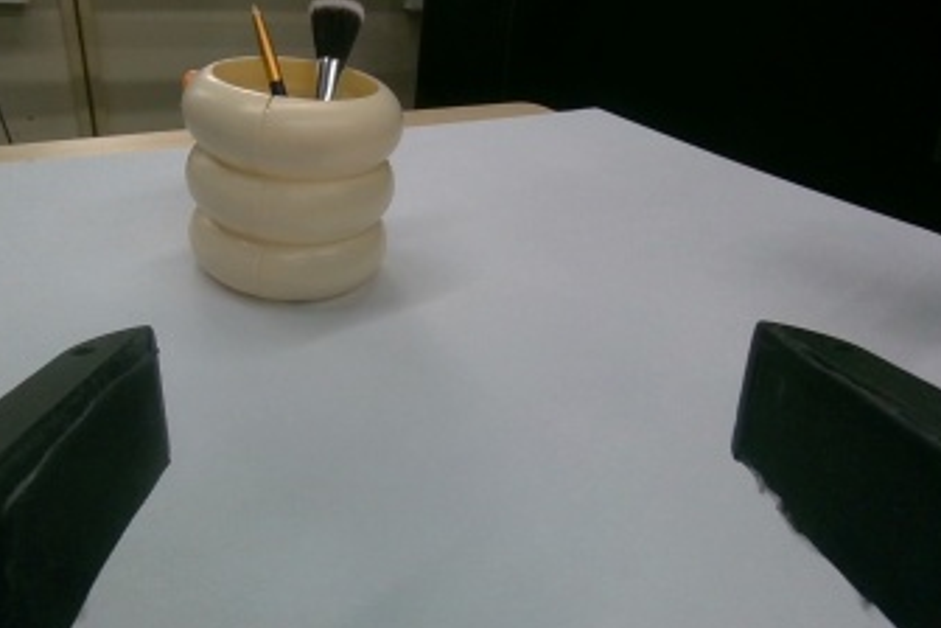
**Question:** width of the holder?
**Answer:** Around 0.096 m across.

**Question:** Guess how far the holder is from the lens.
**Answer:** The camera is 0.263 m from the holder.

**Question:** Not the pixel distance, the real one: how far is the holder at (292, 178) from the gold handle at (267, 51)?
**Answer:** 0.085 m

